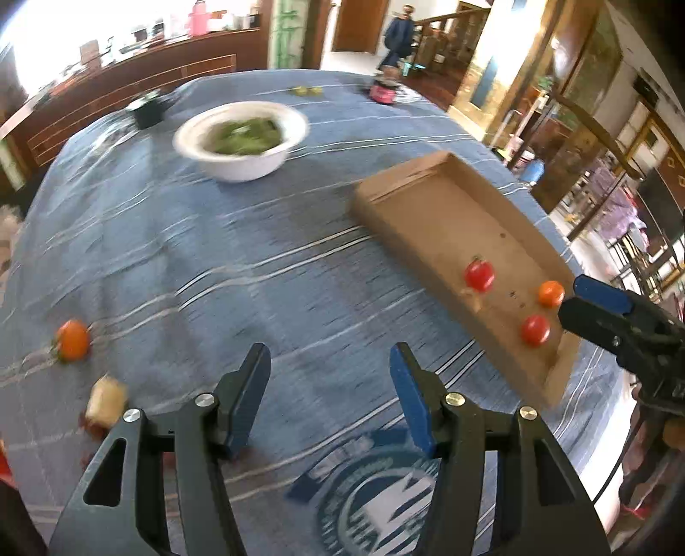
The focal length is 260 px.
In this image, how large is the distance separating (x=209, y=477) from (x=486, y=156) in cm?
58.5

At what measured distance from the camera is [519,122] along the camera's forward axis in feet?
4.831

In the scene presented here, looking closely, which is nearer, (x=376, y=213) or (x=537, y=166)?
(x=376, y=213)

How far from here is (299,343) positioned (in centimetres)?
19.7

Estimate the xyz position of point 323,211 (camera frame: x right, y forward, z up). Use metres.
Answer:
(-0.007, 0.270, 0.072)

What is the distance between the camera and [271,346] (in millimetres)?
191

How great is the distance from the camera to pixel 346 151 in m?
0.339

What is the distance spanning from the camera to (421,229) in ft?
0.915

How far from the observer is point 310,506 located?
0.439 ft

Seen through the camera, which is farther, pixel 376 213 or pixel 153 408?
pixel 376 213

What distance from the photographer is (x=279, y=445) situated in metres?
0.157

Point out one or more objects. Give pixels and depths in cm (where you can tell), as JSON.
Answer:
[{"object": "printed round logo", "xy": [380, 496], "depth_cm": 14.4}, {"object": "shallow cardboard tray", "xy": [432, 205], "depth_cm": 30.5}, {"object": "dark pot", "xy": [148, 111], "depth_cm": 30.0}, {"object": "pale chunk", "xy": [106, 401]}]

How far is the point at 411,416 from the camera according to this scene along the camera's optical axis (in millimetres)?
78

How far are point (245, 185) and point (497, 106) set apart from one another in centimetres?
213.9

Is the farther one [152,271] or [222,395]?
[152,271]

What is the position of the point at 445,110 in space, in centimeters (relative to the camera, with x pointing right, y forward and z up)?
(116.2, 206.7, 170.6)

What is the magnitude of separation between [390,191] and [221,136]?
0.713 ft

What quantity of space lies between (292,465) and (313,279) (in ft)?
0.499
